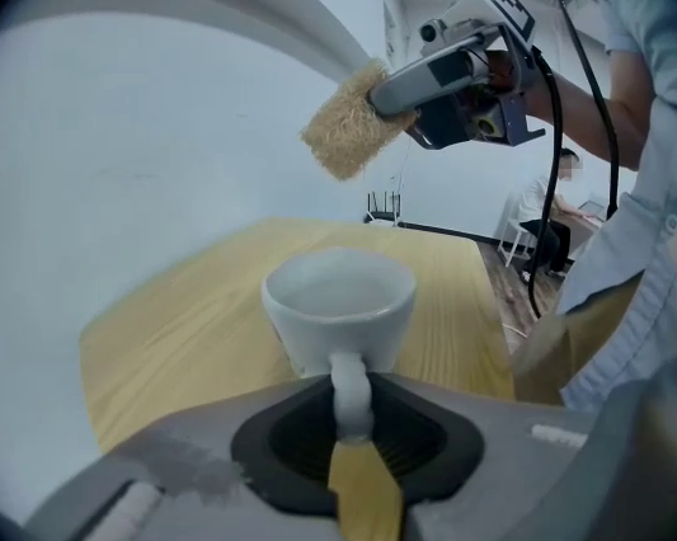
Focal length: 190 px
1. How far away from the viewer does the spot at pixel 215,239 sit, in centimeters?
48.5 centimeters
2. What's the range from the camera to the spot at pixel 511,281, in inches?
61.0 inches
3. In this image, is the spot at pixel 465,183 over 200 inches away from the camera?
no
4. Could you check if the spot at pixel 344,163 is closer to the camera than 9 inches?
yes
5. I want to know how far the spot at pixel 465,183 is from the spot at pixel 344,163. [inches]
111.6 inches
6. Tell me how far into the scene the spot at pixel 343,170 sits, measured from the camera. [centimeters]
15.1 centimeters
